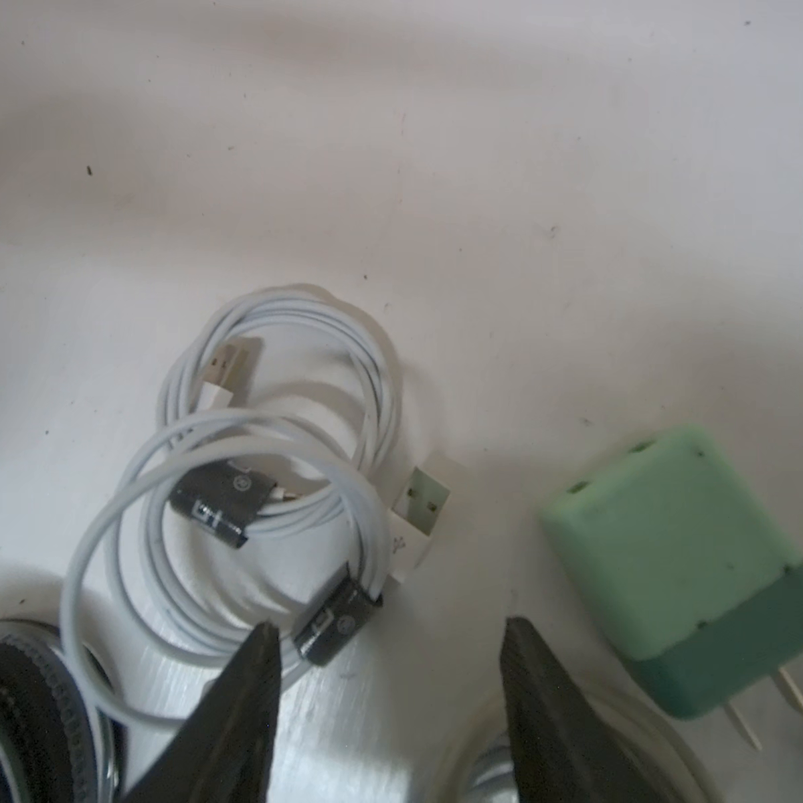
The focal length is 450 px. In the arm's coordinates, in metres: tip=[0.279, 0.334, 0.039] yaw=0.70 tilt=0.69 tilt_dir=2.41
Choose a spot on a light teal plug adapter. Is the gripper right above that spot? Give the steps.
Light teal plug adapter: pixel (707, 600)
Spot straight below the gripper: (395, 616)
Offset right in the image: about 0.067 m
Offset up in the image: about 0.011 m
Image right, in the arm's axes = (cos(yaw), sin(yaw)) = (cos(0.70), sin(0.70)) = (0.765, 0.644)
Image up, in the arm's axes = (-sin(yaw), cos(yaw)) = (-0.644, 0.765)
Move = offset right * image right + offset up * image up = 0.067 * (0.765, 0.644) + 0.011 * (-0.644, 0.765) = (0.044, 0.052) m
Goal = tip + move = (0.279, 0.334) + (0.044, 0.052) = (0.323, 0.386) m
Length of the move = sqrt(0.044^2 + 0.052^2) = 0.068 m
Lined up (within 0.02 m)? 0.068 >= 0.02, so no
